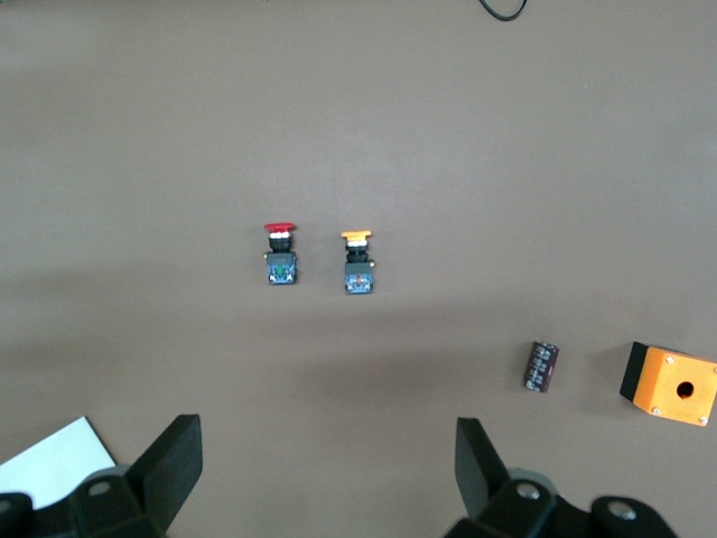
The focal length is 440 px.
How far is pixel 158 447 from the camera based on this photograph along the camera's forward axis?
0.412 feet

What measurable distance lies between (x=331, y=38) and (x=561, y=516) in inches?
23.07

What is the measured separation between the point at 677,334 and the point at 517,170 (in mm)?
309

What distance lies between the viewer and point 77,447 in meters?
0.571

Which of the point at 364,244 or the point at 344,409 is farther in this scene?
the point at 344,409

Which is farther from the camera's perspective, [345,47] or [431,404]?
[431,404]

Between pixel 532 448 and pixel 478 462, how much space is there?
0.555 meters

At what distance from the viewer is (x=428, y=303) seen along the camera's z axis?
0.584 metres

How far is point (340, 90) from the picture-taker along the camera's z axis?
22.15 inches

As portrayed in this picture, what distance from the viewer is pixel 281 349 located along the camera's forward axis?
1.955 feet

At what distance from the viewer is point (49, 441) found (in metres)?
0.538

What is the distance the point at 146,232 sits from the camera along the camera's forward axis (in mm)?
587

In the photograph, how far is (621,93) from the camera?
55.2 cm

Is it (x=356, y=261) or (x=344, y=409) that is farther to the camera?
(x=344, y=409)

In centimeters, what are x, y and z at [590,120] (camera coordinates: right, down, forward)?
(29.7, -19.4, 55.6)

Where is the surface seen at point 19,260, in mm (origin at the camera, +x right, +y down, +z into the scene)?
(-475, -14, 596)

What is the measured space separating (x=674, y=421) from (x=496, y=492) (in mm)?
637

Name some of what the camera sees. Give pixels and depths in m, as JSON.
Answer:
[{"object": "orange box", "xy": [670, 385], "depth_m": 0.521}]
